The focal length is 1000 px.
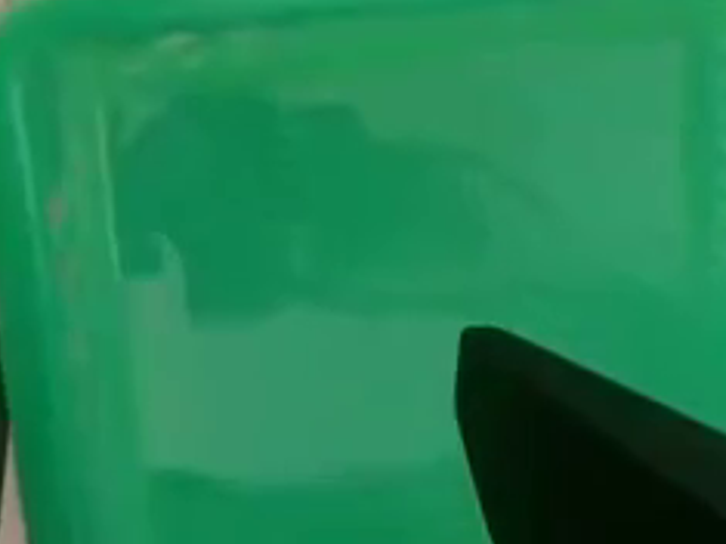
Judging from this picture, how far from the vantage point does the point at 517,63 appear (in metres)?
0.15

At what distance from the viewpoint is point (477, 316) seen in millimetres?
156

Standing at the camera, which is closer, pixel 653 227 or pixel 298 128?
pixel 298 128

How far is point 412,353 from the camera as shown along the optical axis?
154 mm

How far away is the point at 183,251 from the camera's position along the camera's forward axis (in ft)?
0.45

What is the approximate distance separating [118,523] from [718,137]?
0.11 metres

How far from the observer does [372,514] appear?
15.8 cm

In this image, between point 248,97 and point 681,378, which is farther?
point 681,378

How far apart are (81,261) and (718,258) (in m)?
0.10

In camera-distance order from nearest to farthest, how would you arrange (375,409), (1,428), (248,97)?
(1,428), (248,97), (375,409)

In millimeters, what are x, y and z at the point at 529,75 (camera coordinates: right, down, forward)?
(23, -28, 149)

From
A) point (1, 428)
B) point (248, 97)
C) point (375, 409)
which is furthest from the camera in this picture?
point (375, 409)

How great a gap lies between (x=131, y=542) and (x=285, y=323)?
0.04 metres

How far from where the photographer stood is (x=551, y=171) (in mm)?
154

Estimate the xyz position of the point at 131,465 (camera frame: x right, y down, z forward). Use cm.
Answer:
(-3.3, 2.8, 14.1)

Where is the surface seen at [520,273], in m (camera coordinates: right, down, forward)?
(0.022, 0.000, 0.157)

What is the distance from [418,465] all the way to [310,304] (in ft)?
0.10

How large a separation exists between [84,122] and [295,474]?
61 mm

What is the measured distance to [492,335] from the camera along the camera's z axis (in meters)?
0.11

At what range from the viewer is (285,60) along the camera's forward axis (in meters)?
0.13

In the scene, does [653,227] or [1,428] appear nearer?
[1,428]

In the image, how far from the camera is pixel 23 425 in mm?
94
